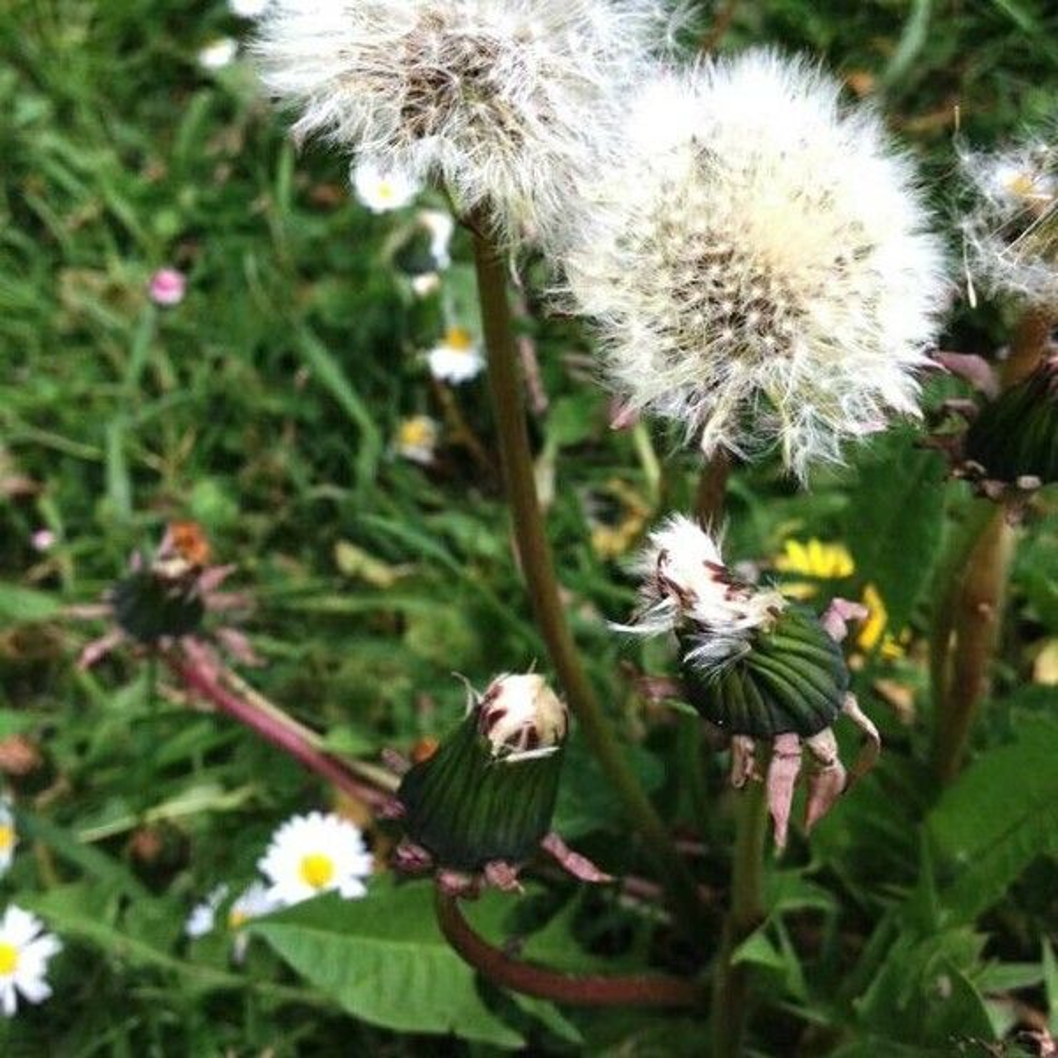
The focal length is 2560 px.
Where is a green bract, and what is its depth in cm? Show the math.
Position in the image: (773, 681)
Edges: (690, 700), (845, 665)
Size in pixels = √((845 − 690)² + (700 − 665)²) = 159 px
True size ≈ 1.7 cm
Depth = focal length × true size ÷ size in pixels = 2560 × 1.7 ÷ 159 = 27.4 cm
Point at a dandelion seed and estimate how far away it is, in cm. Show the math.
Position in the image: (759, 263)
Edges: (695, 69), (826, 457)
Size in pixels = √((826 − 695)² + (457 − 69)²) = 410 px
True size ≈ 4.7 cm
Depth = focal length × true size ÷ size in pixels = 2560 × 4.7 ÷ 410 = 29.3 cm
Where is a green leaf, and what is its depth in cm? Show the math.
Position in the image: (385, 961)
Edges: (283, 912), (519, 1035)
Size in pixels = √((519 − 283)² + (1035 − 912)²) = 266 px
True size ≈ 3.7 cm
Depth = focal length × true size ÷ size in pixels = 2560 × 3.7 ÷ 266 = 35.6 cm
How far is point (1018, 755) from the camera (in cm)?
34.1
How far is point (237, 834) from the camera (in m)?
0.416
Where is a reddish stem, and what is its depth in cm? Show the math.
Position in the image: (554, 979)
Edges: (445, 937), (699, 1004)
Size in pixels = √((699 − 445)² + (1004 − 937)²) = 263 px
True size ≈ 3.4 cm
Depth = focal length × true size ÷ size in pixels = 2560 × 3.4 ÷ 263 = 33.1 cm
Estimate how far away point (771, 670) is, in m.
0.274
